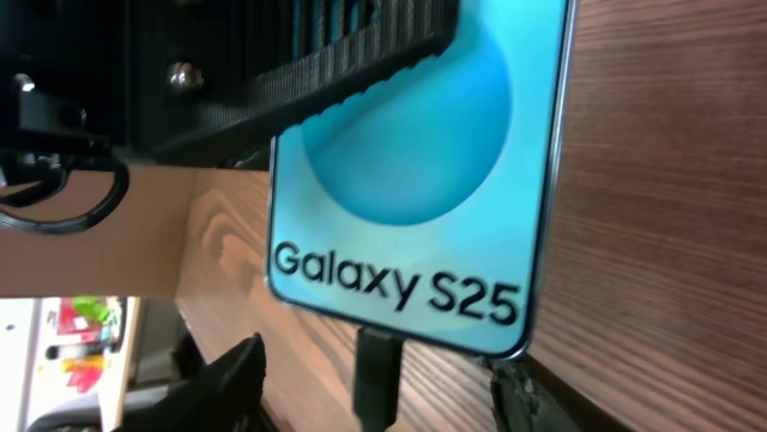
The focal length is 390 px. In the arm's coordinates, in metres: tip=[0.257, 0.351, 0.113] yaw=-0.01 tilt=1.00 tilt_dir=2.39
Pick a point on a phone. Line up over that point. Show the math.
Phone: at (414, 173)
Where the gripper would land: (382, 357)
Error right in the image ≈ 0.017 m
Error up in the image ≈ 0.042 m
Image right, in the arm's axes = (cos(yaw), sin(yaw)) = (cos(-0.01), sin(-0.01)) = (1.000, -0.010)
Image up, in the arm's axes = (-sin(yaw), cos(yaw)) = (0.010, 1.000)
Move = error right × image right + error up × image up = 0.017 × (1.000, -0.010) + 0.042 × (0.010, 1.000) = (0.017, 0.042) m
Target = tip + move = (0.257, 0.351) + (0.017, 0.042) = (0.274, 0.393) m
Length of the move = √(0.017² + 0.042²) = 0.045 m
Lined up already (within 0.02 m)? 0.045 ≥ 0.02, so no
